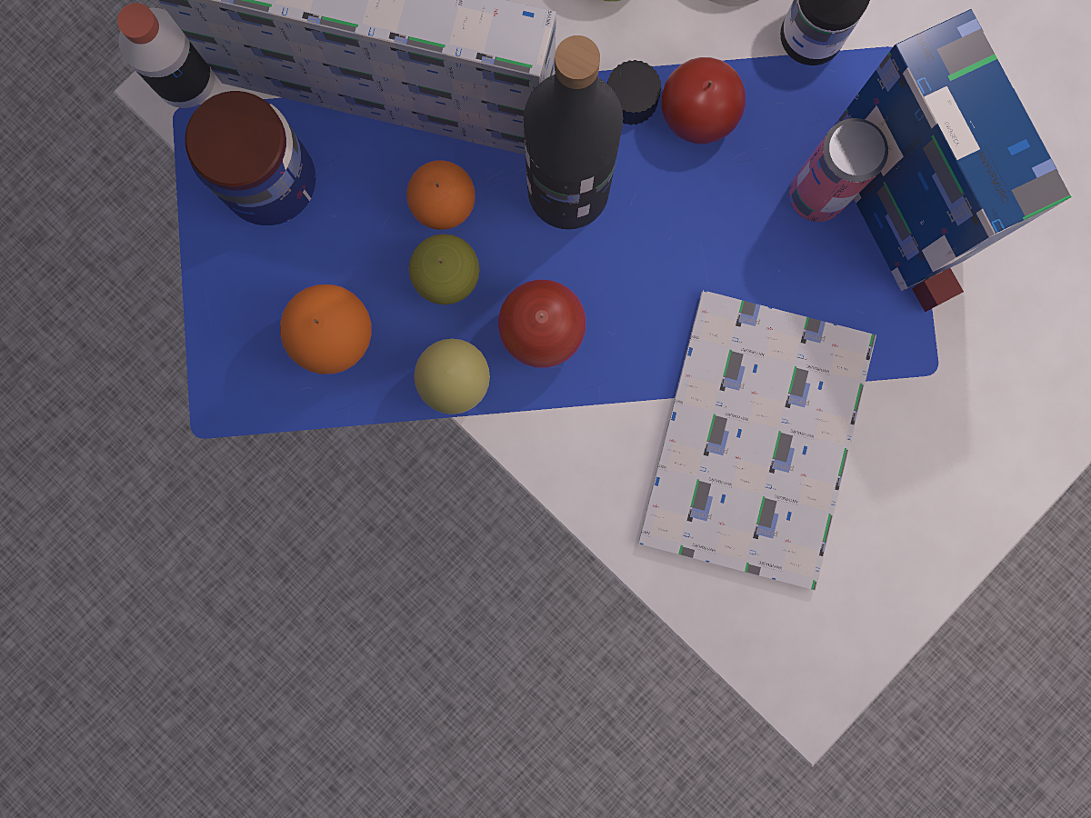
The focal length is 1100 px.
Operator: How far would I have to move to get from the box at pixel x=950, y=152 to the jar at pixel x=250, y=157 in a straight line?
Robot: Looks like 54.9 centimeters.
Operator: Identify the one closer to the camera: the bottle at pixel x=164, y=55 or the box at pixel x=950, y=152.
Robot: The box.
Operator: what depth is the jar at pixel x=250, y=157 at
Robot: It's roughly 90.5 centimeters from the lens.
